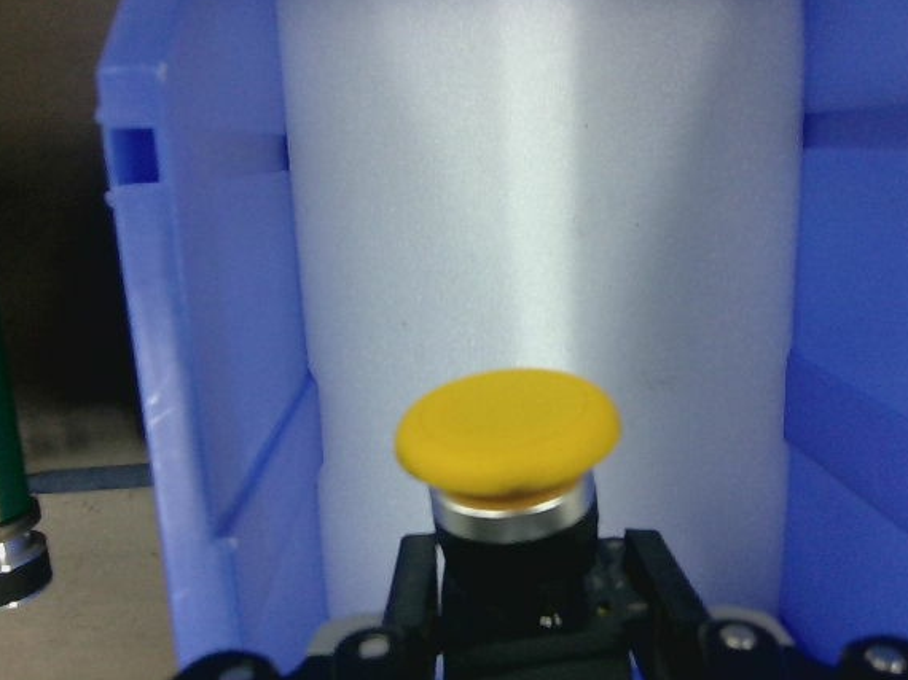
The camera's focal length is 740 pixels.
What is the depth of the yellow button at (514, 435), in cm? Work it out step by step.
Physical span ≈ 4.1 cm
Opposite edges: (397, 435), (618, 435)
Span in pixels = 618 − 397 = 221 px
Distance from the camera = focal length × physical span / span in pixels = 740 × 4.1 / 221 = 13.7 cm
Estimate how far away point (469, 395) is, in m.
0.143
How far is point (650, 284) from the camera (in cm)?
26.0
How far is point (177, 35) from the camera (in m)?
0.145
